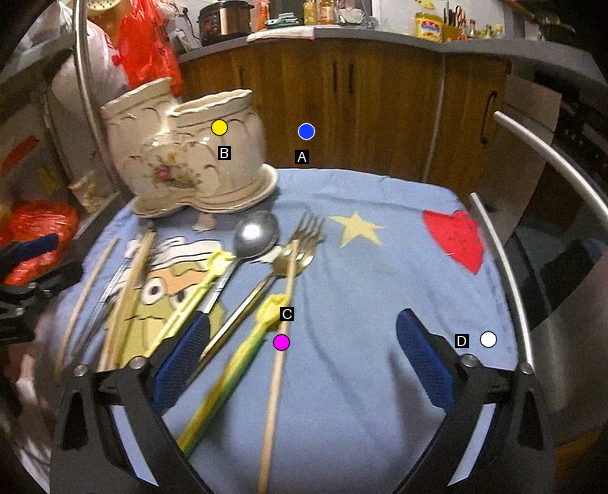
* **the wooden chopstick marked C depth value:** 0.138 metres
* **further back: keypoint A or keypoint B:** keypoint A
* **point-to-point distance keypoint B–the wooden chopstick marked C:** 0.167 metres
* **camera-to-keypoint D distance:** 0.122 metres
